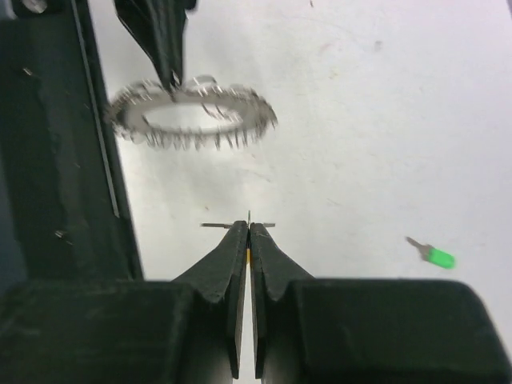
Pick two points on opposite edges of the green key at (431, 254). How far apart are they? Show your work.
Real size ≈ 7.3 cm
Opposite edges: (413, 246), (454, 265)
Size in pixels = sqrt((454 - 413)^2 + (265 - 246)^2) = 45 px
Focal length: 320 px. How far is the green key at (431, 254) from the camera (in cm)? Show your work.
Distance from the camera = focal length * real size / size in pixels = 320 * 7.3 / 45 = 51.9 cm
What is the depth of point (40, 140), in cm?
44.8
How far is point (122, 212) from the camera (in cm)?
45.2
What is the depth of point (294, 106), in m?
0.493
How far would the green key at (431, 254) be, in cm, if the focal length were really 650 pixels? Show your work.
Distance from the camera = focal length * real size / size in pixels = 650 * 7.3 / 45 = 105.4 cm
